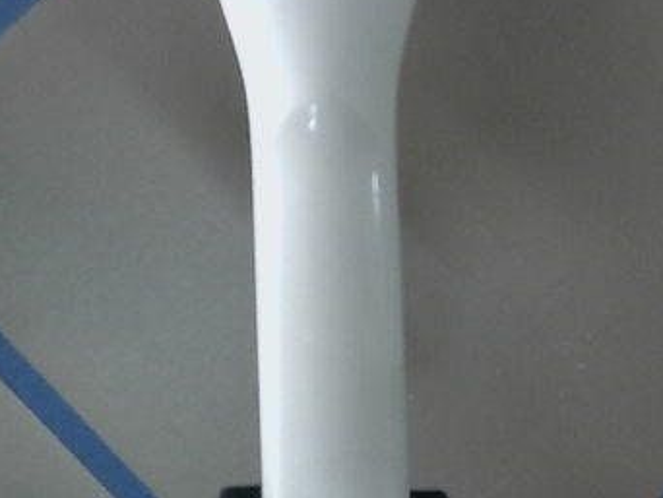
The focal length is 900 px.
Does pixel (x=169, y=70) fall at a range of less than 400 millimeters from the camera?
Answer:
Yes
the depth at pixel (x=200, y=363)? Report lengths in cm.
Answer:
26.0 centimeters
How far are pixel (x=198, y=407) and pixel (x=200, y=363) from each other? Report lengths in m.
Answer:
0.014 meters
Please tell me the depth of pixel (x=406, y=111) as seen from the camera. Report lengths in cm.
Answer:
24.7 centimeters
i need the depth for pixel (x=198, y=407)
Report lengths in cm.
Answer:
26.3 centimeters
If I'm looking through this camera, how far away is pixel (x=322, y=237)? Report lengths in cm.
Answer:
13.8 centimeters
